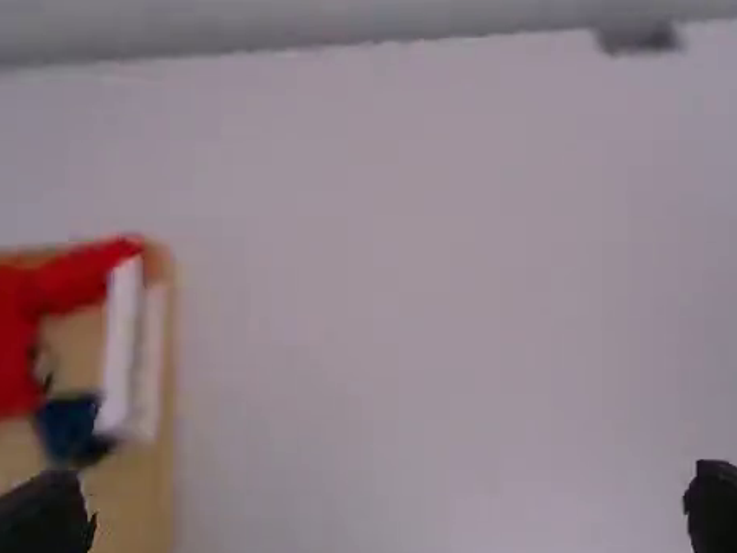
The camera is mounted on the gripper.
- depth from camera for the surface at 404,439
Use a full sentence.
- From the viewpoint of this photo, the surface at 404,439 is 35.5 cm away.
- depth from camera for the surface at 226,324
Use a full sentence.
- From the viewpoint of this photo, the surface at 226,324 is 39.0 cm away.
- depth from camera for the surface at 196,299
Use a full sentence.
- From the viewpoint of this photo, the surface at 196,299 is 39.8 cm away.
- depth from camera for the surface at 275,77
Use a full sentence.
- From the viewpoint of this photo, the surface at 275,77 is 47.8 cm away.
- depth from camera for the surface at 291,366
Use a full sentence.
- From the viewpoint of this photo, the surface at 291,366 is 37.7 cm away.
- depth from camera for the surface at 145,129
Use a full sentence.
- From the viewpoint of this photo, the surface at 145,129 is 46.0 cm away.
